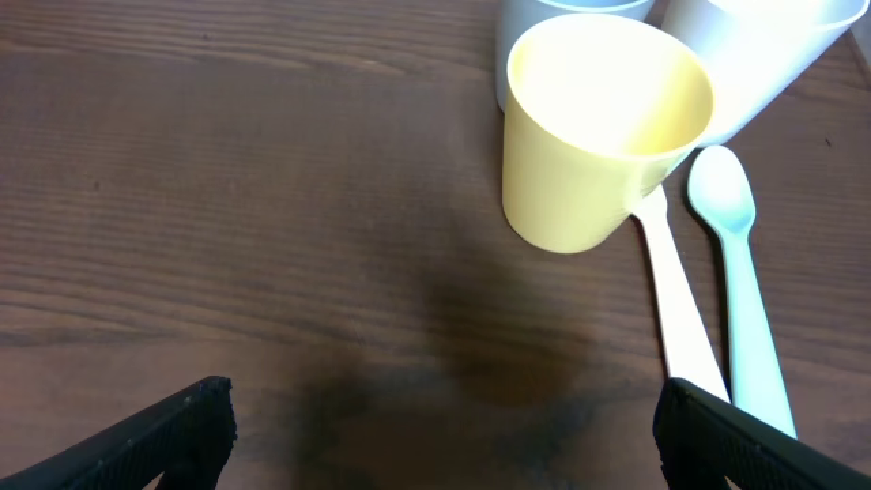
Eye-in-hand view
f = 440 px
gap between jaw tips and the teal spoon, in inches?

about 8.2 inches

How far are the fingers' ends from the yellow cup, in inches?

about 6.5 inches

